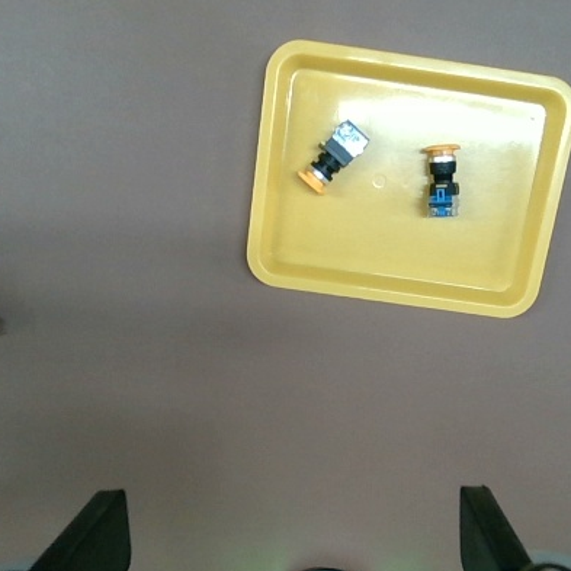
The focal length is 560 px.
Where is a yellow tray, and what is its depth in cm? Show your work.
Location: (362, 240)
Opposite edges: (258, 159), (557, 201)
Size in the image = sqrt((557 - 258)^2 + (201 - 159)^2) = 302 px
Actual size: about 33.3 cm
Depth = focal length * actual size / size in the image = 560 * 33.3 / 302 = 61.7 cm
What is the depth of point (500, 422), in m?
0.70
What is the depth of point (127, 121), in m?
0.63
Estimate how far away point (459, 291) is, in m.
0.66
